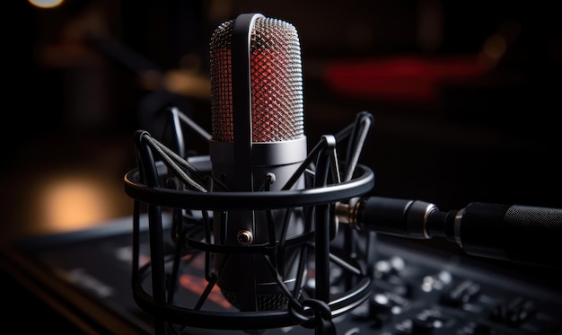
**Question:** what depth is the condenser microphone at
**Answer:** around 52.8 centimeters

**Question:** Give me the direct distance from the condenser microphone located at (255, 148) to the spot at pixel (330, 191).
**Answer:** around 6.3 centimeters

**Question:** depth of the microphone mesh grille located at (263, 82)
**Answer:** around 52.8 centimeters

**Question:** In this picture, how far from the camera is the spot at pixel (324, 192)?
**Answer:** around 48.2 centimeters

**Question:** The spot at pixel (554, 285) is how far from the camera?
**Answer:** around 68.6 centimeters

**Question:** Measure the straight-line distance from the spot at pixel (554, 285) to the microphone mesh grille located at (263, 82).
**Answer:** around 29.8 centimeters

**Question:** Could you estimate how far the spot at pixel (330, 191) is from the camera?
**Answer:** around 48.5 centimeters

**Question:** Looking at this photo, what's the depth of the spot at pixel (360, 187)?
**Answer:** around 50.3 centimeters

